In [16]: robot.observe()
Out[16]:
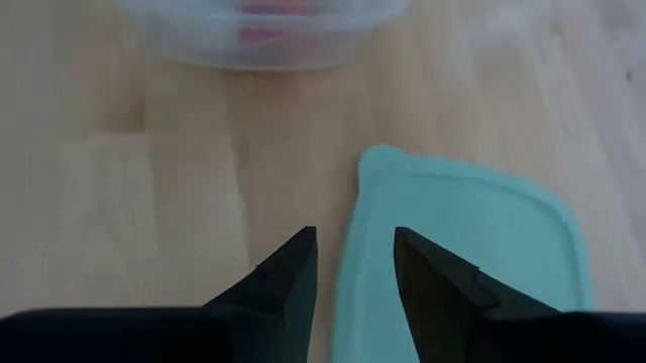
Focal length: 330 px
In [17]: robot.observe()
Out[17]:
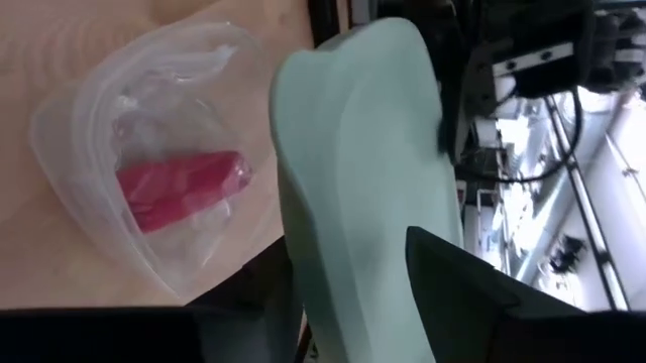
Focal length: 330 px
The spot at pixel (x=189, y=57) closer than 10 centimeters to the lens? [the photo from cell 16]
Nope
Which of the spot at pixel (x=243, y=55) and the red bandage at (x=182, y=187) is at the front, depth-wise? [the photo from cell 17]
red bandage at (x=182, y=187)
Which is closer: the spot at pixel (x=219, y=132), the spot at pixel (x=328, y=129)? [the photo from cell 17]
spot at pixel (x=328, y=129)
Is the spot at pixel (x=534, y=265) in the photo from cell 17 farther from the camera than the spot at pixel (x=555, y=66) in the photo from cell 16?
Yep
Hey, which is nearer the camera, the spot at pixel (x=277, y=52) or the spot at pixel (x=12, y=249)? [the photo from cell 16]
spot at pixel (x=12, y=249)
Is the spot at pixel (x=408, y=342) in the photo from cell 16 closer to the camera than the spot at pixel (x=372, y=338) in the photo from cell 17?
Nope
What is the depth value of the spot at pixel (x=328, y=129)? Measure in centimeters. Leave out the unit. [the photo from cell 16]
20.1
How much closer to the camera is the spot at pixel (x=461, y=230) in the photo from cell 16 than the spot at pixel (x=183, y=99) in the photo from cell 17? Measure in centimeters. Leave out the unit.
6.4
